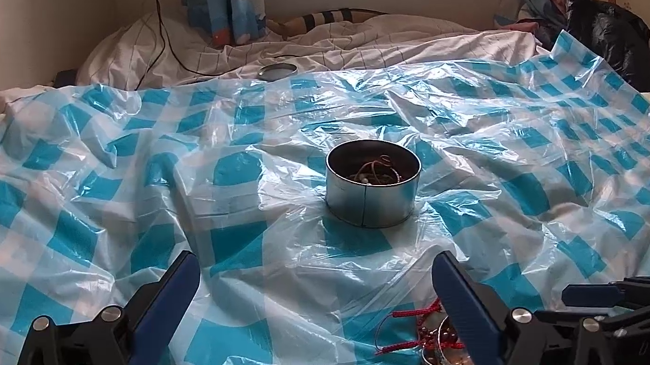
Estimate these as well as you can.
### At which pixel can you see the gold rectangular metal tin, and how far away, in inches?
not visible

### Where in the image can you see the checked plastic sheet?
[81, 205]

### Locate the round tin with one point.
[373, 190]

